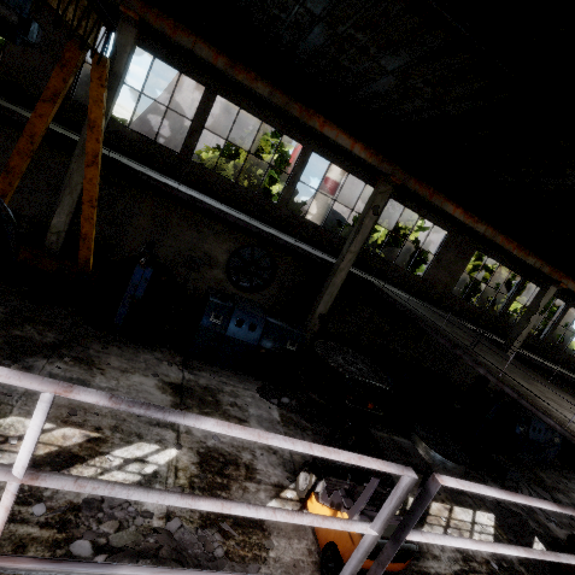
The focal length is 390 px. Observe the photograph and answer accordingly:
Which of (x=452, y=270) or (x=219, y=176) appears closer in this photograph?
(x=219, y=176)

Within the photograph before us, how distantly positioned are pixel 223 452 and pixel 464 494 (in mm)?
7810

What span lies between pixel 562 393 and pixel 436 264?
9.14 metres

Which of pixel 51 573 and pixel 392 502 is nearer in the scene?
pixel 51 573

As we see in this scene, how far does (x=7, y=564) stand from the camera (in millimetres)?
1048

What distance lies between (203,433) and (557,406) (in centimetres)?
806

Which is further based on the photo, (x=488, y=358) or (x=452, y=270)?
(x=452, y=270)

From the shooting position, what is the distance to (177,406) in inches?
360

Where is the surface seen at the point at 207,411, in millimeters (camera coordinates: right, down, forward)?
(-1896, 3048, 9475)

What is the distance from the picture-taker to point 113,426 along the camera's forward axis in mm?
7722

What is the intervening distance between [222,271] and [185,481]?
34.9 ft

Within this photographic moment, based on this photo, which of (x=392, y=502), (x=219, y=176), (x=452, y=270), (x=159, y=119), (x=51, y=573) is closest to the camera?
(x=51, y=573)

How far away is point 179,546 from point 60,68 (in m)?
10.7

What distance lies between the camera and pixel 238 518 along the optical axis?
6.80m

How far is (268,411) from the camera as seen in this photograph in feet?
35.0

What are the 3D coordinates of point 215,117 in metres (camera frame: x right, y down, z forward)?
(-12.76, -30.83, 73.76)

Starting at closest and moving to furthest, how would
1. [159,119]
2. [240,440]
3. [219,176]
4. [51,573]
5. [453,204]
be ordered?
[51,573], [240,440], [453,204], [219,176], [159,119]

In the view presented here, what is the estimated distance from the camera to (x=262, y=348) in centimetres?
1210

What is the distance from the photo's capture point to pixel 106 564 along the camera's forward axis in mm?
1128

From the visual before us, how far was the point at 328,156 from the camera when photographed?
1623 centimetres

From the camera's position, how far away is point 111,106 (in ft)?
38.7

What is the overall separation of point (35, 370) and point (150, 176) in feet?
23.0

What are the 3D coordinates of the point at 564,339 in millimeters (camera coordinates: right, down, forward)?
(24747, 4625, 32008)
